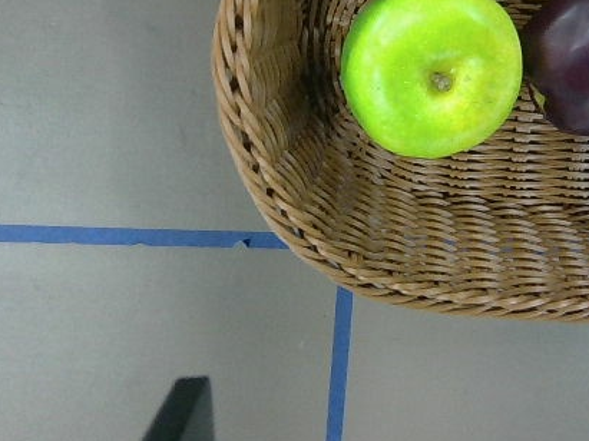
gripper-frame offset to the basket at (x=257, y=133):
57 mm to the left / 50 mm up / 136 mm forward
